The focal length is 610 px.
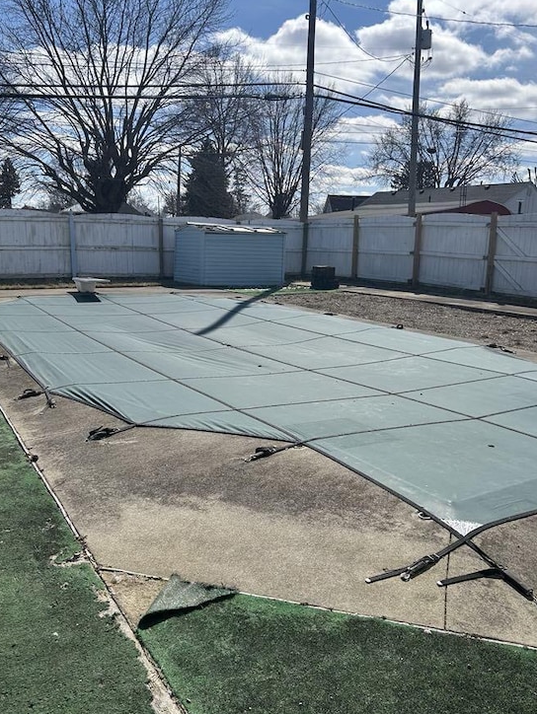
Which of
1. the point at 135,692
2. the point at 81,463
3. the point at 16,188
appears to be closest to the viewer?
the point at 135,692

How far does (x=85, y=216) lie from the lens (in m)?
17.7

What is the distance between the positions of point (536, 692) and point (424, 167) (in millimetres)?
48304

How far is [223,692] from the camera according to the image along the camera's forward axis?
6.50 ft

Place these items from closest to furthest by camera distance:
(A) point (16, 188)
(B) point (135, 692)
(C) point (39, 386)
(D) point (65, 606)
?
(B) point (135, 692) → (D) point (65, 606) → (C) point (39, 386) → (A) point (16, 188)

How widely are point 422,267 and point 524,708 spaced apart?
1588cm

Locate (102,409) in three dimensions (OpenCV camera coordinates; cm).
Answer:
(-141, 45, 516)

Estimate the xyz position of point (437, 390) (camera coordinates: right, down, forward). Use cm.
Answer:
(168, 33, 607)

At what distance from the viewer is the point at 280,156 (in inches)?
1504

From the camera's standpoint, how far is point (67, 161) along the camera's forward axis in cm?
2424

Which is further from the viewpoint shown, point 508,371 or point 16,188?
point 16,188

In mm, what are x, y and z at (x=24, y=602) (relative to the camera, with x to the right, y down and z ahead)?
(-990, 994, 2443)

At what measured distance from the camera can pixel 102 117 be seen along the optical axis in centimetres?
2397

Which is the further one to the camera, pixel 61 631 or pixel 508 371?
pixel 508 371

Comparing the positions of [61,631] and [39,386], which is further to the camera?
[39,386]

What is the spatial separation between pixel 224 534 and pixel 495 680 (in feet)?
4.71

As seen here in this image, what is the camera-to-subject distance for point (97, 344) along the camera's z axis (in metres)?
7.96

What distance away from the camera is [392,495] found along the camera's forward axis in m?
3.55

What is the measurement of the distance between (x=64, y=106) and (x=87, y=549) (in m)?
23.9

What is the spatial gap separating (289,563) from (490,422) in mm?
2807

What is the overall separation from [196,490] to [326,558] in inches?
40.3

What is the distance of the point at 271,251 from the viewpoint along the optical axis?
56.0ft

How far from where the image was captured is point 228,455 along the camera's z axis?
13.7 ft
